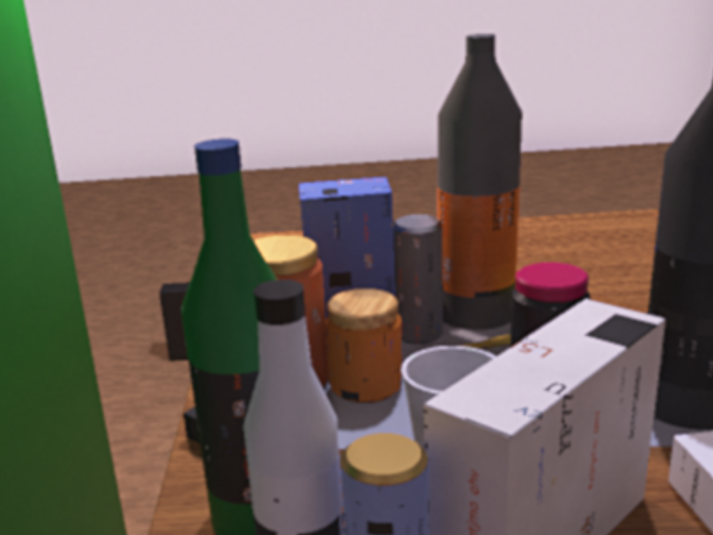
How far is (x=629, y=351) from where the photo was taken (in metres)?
0.592

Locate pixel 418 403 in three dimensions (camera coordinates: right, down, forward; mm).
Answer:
(49, 108, 681)

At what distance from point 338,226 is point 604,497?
398 mm

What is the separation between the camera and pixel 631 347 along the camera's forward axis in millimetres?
593

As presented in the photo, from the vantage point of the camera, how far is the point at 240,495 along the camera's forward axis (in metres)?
0.623

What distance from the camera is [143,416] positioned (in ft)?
8.559

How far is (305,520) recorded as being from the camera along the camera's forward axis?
0.539 m

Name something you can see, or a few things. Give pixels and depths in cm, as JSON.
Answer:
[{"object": "bottle", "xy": [294, 465], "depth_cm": 52.3}]

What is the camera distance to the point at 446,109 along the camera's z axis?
3.002ft

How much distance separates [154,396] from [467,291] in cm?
196.1

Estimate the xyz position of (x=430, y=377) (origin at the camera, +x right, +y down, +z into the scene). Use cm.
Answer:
(6.3, 9.4, 73.6)

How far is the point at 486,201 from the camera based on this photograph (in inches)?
36.28

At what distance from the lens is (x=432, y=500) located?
55.1cm
